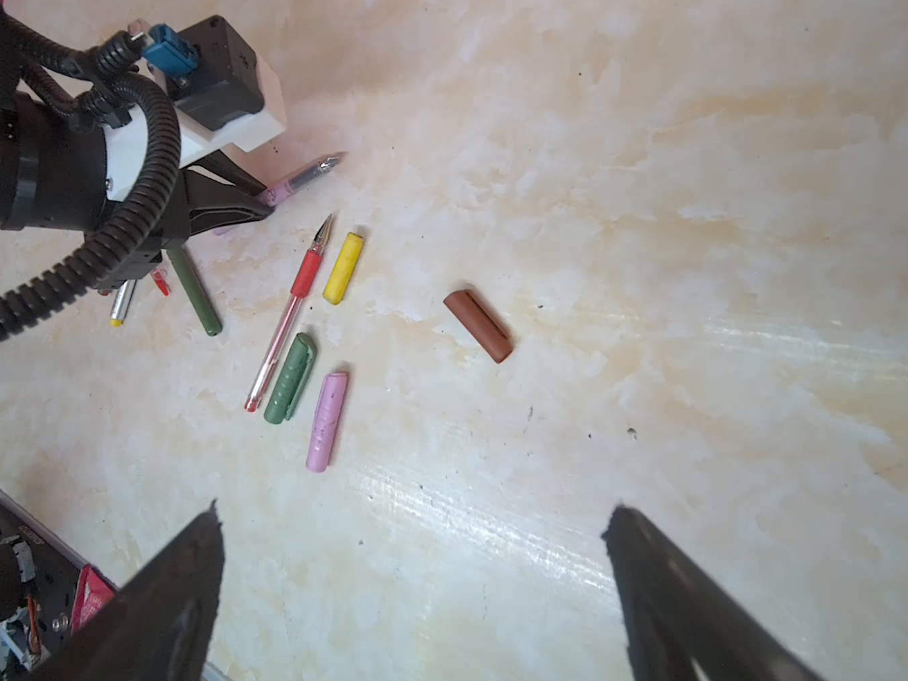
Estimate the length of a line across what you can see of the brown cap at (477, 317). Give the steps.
True size ≈ 4.1 cm
Endpoints: (454, 291), (509, 354)
Size in pixels = sqrt((509 - 454)^2 + (354 - 291)^2) = 84 px
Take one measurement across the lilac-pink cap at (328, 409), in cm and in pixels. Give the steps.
True size ≈ 6.0 cm
Endpoints: (315, 473), (337, 371)
Size in pixels = sqrt((337 - 315)^2 + (473 - 371)^2) = 104 px
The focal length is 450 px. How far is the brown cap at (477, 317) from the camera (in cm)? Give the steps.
Depth = focal length * true size / size in pixels = 450 * 4.1 / 84 = 22.0 cm
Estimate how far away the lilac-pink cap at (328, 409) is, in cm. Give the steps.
Depth = focal length * true size / size in pixels = 450 * 6.0 / 104 = 26.0 cm
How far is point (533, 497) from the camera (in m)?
0.222
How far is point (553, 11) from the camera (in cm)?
23.3
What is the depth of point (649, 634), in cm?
7.7
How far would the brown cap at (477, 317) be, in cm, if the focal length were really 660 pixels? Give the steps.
Depth = focal length * true size / size in pixels = 660 * 4.1 / 84 = 32.2 cm
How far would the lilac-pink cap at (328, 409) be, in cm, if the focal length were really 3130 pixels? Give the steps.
Depth = focal length * true size / size in pixels = 3130 * 6.0 / 104 = 180.6 cm
